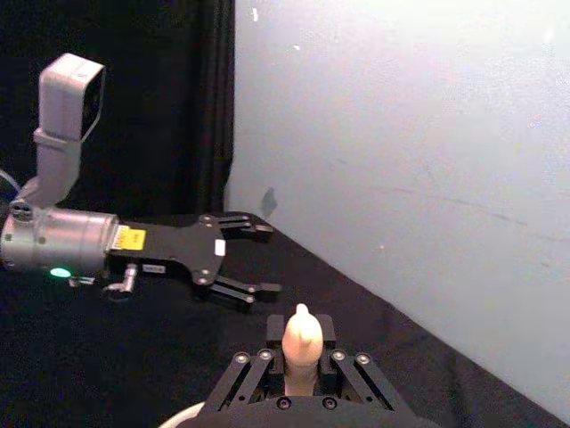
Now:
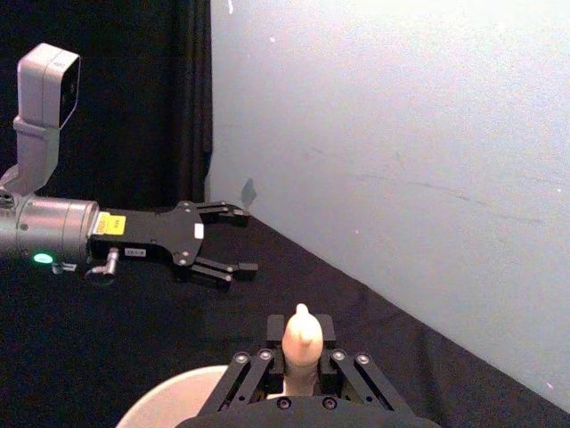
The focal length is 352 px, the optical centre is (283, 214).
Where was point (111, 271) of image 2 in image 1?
[129, 289]
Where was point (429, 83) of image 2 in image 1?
[465, 93]
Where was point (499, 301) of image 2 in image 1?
[540, 330]
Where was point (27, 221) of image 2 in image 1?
[45, 234]
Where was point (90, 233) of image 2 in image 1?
[108, 247]
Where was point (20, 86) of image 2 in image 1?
[43, 98]
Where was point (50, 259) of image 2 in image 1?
[67, 274]
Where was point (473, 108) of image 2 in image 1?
[513, 121]
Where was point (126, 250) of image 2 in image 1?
[145, 266]
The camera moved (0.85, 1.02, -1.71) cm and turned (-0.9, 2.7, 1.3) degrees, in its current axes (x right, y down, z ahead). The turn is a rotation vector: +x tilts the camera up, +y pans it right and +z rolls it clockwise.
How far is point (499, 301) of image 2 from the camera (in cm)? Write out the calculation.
Same point in image 1: (540, 330)
Lens distortion: small
With the camera's turn undone = (540, 330) rotated by (0.9, -2.7, -1.3) degrees = (517, 315)
Shift in x = 517 − 499 = 18 px
Pixels from centre = 517 − 283 = 234 px
Depth = (focal length × move right − pixels from centre × move ahead) / shift = (352 × 0.85 − 234 × (-1.71)) / 18 = (299.2 − (-400.14)) / 18 = 699.34 / 18 = 38.9 cm
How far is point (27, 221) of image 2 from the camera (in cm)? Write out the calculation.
Same point in image 1: (45, 234)
Lens distortion: small
With the camera's turn undone = (45, 234) rotated by (0.9, -2.7, -1.3) degrees = (21, 235)
Shift in y = 235 − 221 = 14 px
Pixels from centre = 235 − 214 = 21 px
Depth = (focal length × move down − pixels from centre × move ahead) / shift = (352 × 1.02 − 21 × (-1.71)) / 14 = (359.04 − (-35.91)) / 14 = 394.95 / 14 = 28.2 cm
